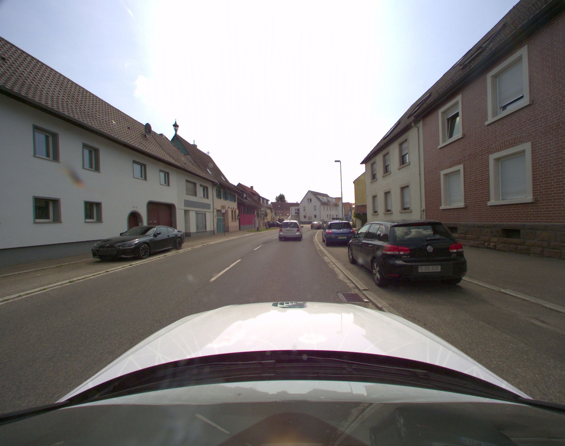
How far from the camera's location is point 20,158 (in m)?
7.85

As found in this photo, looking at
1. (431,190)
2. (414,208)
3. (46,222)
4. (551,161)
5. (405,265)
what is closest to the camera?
(405,265)

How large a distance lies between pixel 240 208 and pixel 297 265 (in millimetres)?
27980

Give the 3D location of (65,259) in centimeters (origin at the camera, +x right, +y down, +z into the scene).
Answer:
(-935, 156, 896)

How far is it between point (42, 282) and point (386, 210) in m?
18.3

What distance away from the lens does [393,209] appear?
1532 centimetres

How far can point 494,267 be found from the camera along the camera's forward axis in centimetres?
540

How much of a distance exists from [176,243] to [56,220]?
476 centimetres

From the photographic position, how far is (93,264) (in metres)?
7.94

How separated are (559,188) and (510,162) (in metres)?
1.79

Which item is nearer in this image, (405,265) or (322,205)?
(405,265)

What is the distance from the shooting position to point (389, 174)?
15.8 m

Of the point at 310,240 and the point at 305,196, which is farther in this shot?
the point at 305,196

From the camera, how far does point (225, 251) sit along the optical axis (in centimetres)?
1098

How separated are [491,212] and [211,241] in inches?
629

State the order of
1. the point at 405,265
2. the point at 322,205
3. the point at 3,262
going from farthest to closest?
the point at 322,205 > the point at 3,262 > the point at 405,265

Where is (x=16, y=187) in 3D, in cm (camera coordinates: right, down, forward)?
(-988, -123, 773)

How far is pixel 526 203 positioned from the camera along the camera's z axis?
670 cm

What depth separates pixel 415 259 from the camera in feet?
13.9

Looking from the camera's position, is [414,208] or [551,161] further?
[414,208]

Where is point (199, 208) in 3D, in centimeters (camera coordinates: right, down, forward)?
(-871, -128, 2126)

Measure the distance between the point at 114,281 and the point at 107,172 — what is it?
883 cm

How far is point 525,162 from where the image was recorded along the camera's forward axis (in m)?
6.68
